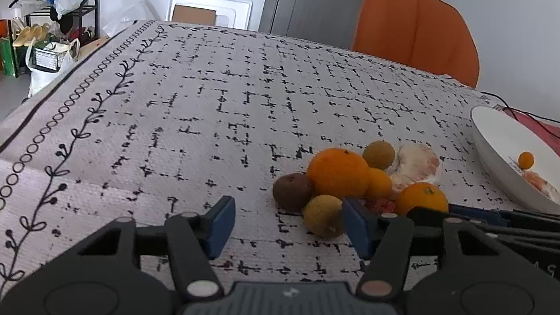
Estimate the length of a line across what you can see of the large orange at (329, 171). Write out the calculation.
Physical span: about 4.2 cm
Edges: (307, 167), (368, 178)
Span in the image = sqrt((368 - 307)^2 + (178 - 167)^2) = 62 px
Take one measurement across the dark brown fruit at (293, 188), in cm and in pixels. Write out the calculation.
Physical span: about 2.6 cm
Edges: (279, 207), (304, 175)
Span in the image = sqrt((304 - 279)^2 + (207 - 175)^2) = 41 px
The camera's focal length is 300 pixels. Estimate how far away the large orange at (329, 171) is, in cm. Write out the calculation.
Distance from the camera = focal length * physical span / span in the image = 300 * 4.2 / 62 = 20.3 cm
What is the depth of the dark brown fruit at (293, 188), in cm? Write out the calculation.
Distance from the camera = focal length * physical span / span in the image = 300 * 2.6 / 41 = 19.0 cm
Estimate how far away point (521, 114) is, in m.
0.571
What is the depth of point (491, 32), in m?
1.022
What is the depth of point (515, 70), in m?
0.898
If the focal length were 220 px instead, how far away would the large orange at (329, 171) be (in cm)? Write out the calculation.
Distance from the camera = focal length * physical span / span in the image = 220 * 4.2 / 62 = 14.9 cm
